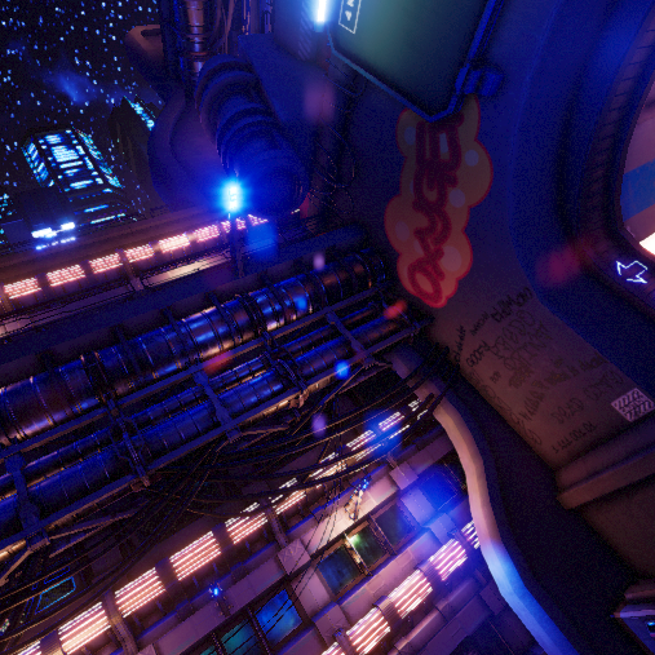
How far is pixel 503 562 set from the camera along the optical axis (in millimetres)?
11587

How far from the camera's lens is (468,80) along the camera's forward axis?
1017 cm

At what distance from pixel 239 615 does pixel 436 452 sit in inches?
357

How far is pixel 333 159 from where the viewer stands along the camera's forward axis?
16494mm

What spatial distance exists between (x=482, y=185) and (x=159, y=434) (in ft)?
37.7

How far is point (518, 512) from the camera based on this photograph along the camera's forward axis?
12.6 m

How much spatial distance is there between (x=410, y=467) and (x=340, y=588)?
195 inches

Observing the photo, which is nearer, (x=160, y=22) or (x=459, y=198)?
(x=459, y=198)

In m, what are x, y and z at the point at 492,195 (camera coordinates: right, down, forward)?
(4.60, -3.67, 11.68)

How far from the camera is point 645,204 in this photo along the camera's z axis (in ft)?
50.1

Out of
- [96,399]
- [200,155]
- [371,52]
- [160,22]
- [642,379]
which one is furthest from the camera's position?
[160,22]

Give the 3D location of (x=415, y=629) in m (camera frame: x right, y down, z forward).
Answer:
(2.81, 9.75, 13.27)

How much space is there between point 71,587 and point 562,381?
1625 centimetres

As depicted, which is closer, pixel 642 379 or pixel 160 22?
pixel 642 379

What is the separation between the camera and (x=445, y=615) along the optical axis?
1348 centimetres

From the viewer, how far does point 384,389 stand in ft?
62.4

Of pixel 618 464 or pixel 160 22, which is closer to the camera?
pixel 618 464

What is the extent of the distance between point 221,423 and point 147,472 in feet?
7.32

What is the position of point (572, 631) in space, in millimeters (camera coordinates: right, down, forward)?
(6299, 7817, 10681)

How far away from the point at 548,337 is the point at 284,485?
9.79 meters

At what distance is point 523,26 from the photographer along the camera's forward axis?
9.47 m

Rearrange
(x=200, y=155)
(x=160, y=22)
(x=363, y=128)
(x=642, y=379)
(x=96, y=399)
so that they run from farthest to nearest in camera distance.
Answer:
(x=160, y=22), (x=200, y=155), (x=363, y=128), (x=96, y=399), (x=642, y=379)

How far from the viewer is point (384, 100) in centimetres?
1351
